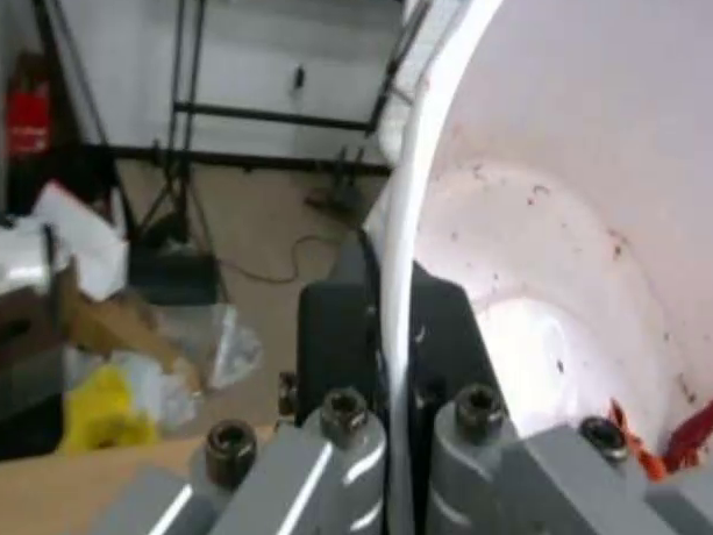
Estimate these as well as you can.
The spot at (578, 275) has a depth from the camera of 9 inches.
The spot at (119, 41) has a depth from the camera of 96 inches.
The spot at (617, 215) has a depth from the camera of 9 inches.
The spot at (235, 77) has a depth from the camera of 109 inches.
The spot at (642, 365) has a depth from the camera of 9 inches.
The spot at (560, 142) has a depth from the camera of 9 inches.
